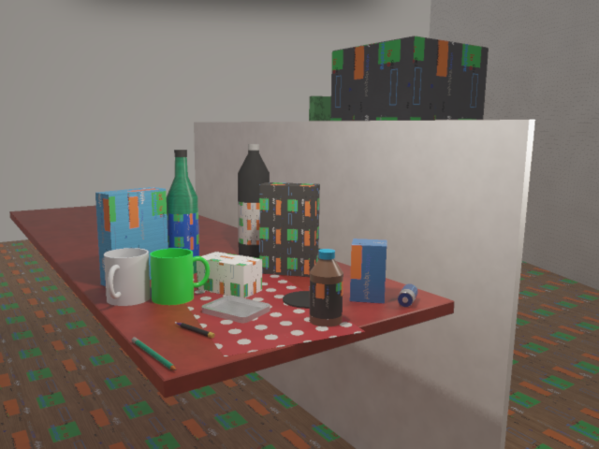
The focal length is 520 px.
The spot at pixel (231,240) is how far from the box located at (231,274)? ~563 mm.
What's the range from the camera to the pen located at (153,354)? ~809 mm.
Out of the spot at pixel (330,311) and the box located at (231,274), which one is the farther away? The box located at (231,274).
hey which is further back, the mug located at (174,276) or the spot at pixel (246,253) The spot at pixel (246,253).
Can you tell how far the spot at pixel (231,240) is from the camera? ~1657 mm.
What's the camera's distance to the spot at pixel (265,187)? ~1245 mm.
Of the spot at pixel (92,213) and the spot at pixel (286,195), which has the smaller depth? The spot at pixel (286,195).
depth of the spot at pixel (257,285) ~1136 mm.
